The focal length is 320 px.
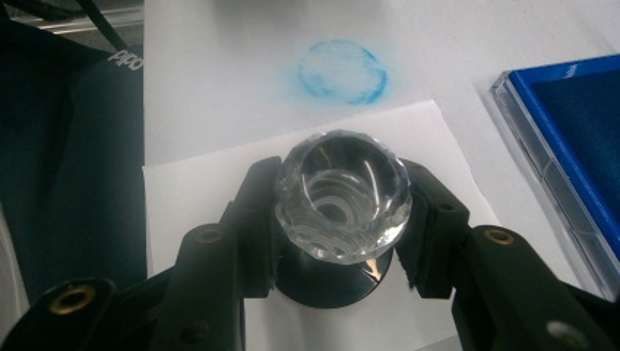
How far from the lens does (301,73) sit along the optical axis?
17.3 centimetres

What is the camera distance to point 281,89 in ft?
0.55

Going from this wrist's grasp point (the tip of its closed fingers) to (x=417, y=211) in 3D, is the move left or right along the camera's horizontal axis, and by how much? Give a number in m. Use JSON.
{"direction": "right", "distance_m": 0.019}

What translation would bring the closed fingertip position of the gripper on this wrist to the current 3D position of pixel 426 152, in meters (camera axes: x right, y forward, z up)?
(0.048, 0.043, 0.018)

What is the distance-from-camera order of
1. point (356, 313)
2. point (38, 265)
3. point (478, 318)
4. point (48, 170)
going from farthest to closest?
point (48, 170)
point (38, 265)
point (356, 313)
point (478, 318)

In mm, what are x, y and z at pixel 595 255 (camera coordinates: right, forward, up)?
(119, 131, -33)

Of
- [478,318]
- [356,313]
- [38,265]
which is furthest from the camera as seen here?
[38,265]

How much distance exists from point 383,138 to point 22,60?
22.6 centimetres

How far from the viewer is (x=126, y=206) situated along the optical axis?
0.15 m

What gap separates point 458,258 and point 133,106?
0.573 feet

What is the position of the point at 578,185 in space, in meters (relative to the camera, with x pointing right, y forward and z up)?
(0.116, 0.136, -0.004)

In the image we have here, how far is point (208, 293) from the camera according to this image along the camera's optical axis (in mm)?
56

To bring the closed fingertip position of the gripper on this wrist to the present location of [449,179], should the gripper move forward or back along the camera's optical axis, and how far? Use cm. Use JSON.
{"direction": "forward", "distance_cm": 3.8}

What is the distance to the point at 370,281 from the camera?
92mm

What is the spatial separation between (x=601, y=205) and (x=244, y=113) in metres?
0.16

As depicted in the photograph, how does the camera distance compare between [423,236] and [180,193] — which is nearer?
[423,236]

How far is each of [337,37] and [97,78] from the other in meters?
0.15

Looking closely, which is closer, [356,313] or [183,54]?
[356,313]

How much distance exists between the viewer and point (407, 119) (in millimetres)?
163

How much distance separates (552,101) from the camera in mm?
153

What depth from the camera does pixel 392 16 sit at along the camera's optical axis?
0.635 ft

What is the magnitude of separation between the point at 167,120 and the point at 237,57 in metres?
0.05

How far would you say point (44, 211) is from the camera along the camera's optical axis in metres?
0.16

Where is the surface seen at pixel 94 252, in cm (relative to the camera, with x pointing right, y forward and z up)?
(-9.8, 14.4, -3.5)

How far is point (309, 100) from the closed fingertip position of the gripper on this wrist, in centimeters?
7.1

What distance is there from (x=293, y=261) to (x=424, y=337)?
0.231 feet

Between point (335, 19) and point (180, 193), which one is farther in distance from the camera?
point (335, 19)
